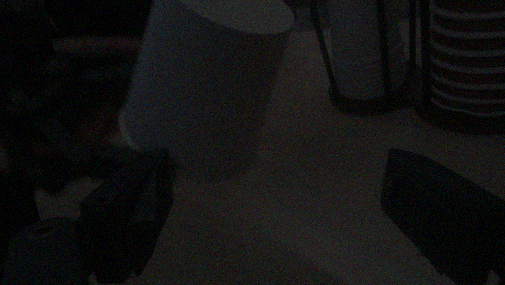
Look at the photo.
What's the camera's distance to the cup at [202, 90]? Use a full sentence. The scene depth at the cup at [202, 90] is 11.6 centimeters.
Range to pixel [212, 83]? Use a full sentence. From the lens, pixel [212, 83] is about 11.4 centimeters away.
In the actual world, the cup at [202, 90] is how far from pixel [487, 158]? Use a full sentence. The real-world distance between the cup at [202, 90] and pixel [487, 158] is approximately 22.6 centimeters.
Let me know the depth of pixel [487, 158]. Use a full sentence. The distance between the lens and pixel [487, 158] is 20.1 centimeters.
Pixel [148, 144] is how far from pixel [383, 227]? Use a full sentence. The direct distance between pixel [383, 227] and pixel [148, 144] works out to 17.5 centimeters.
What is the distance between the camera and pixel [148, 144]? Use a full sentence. In camera coordinates, pixel [148, 144] has a depth of 13.8 centimeters.
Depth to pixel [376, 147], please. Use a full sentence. The range from the camera to pixel [376, 147] is 25.2 centimeters.
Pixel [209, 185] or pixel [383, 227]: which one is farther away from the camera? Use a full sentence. Of pixel [209, 185] and pixel [383, 227], the one with the larger depth is pixel [209, 185].
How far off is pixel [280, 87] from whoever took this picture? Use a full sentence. Pixel [280, 87] appears at a camera distance of 42.0 centimeters.
